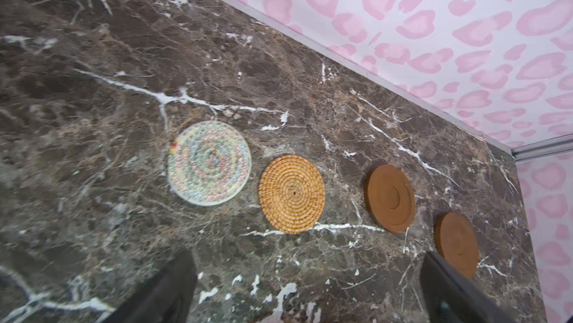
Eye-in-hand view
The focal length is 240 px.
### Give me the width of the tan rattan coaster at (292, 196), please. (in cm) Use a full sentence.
The tan rattan coaster at (292, 196) is roughly 10.3 cm across.

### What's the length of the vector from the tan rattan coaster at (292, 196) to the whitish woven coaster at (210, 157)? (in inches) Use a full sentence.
Taking depth into account, the tan rattan coaster at (292, 196) and the whitish woven coaster at (210, 157) are 5.0 in apart.

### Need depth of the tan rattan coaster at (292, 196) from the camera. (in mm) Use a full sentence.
The tan rattan coaster at (292, 196) sits 348 mm from the camera.

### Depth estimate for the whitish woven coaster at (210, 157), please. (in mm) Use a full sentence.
Along the camera's viewing axis, the whitish woven coaster at (210, 157) is 316 mm out.

